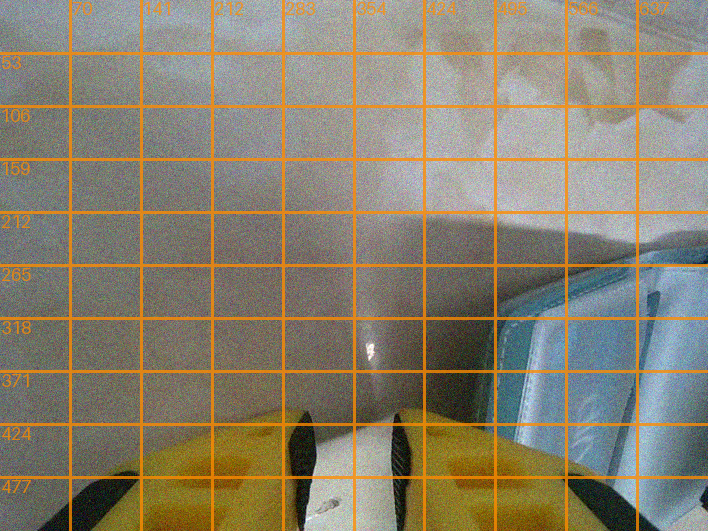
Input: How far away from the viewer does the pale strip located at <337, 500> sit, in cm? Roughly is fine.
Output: 10cm
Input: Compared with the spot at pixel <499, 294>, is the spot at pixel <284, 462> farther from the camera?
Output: no
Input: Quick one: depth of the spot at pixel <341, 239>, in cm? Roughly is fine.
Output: 8cm
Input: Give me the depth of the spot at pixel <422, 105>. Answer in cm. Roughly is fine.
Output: 8cm
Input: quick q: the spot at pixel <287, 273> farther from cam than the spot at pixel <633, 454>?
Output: no
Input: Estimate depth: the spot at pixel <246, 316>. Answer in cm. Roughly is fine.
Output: 8cm
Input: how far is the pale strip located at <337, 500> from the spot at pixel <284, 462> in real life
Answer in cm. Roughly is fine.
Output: 4cm
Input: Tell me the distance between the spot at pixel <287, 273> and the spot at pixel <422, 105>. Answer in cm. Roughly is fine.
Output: 4cm
